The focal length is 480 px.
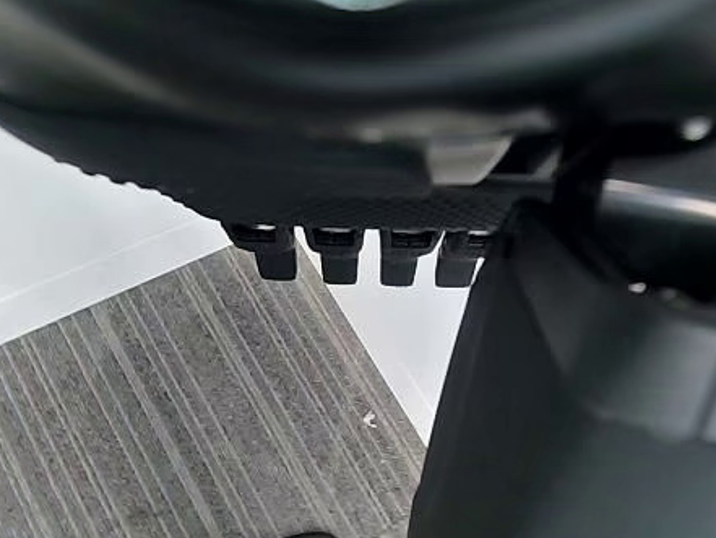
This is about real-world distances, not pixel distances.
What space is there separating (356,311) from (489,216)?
1.835ft

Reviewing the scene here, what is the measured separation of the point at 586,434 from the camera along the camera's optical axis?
0.043 metres

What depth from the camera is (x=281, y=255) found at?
122 mm

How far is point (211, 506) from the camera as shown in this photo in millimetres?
557

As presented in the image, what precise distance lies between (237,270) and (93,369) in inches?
8.66

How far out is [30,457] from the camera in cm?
55.2

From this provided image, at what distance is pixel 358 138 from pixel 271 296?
2.070ft

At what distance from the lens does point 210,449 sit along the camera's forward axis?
0.583 m

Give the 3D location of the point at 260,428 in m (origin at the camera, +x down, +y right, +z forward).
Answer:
(0.203, -0.124, 0.602)

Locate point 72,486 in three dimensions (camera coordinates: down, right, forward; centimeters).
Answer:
(25.3, -33.3, 54.5)

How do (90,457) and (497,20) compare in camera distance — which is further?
(90,457)

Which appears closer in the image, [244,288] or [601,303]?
[601,303]

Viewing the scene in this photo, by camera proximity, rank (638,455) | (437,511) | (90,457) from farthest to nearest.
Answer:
1. (90,457)
2. (437,511)
3. (638,455)

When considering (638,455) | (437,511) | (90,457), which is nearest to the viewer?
(638,455)

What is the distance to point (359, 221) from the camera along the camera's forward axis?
79 mm

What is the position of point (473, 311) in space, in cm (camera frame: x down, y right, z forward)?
(0.6, 1.6, 6.5)

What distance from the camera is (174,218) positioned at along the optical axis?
0.613m

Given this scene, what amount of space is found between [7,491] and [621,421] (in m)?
0.693

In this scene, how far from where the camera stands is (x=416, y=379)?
1.788ft

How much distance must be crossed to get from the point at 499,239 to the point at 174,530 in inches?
24.27

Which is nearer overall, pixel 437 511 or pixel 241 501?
pixel 437 511

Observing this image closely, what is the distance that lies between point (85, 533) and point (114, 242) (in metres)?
0.338

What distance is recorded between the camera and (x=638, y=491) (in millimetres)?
43
